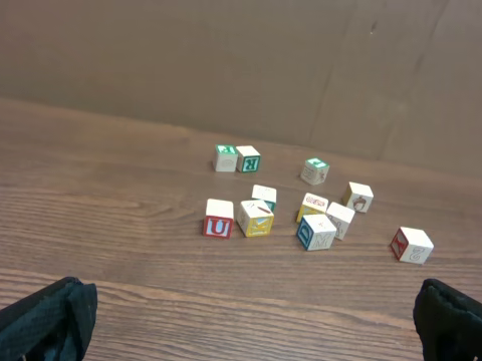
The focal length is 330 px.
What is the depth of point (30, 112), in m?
0.548
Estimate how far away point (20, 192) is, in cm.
36.9
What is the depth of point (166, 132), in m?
0.573
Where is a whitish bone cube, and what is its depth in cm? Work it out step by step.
Location: (358, 196)
Opposite edges: (346, 192), (371, 202)
Size in pixels = √((371 − 346)² + (202 − 192)²) = 27 px
True size ≈ 3.6 cm
Distance from the camera = focal length × true size ÷ size in pixels = 330 × 3.6 ÷ 27 = 44.0 cm
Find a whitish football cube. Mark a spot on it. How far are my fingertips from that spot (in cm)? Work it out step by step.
Where the fingertips would meet: pixel (239, 296), depth ≈ 9.5 cm
Whitish football cube: pixel (413, 246), depth ≈ 37.1 cm
Forward = object depth − fingertip depth = 37.1 − 9.5 = 27.6 cm
Right of the fingertips ≈ 19.5 cm
Down from the fingertips ≈ 4.1 cm
Distance = √(forward² + right² + down²) = √(27.6² + 19.5² + 4.1²) = 34.0 cm
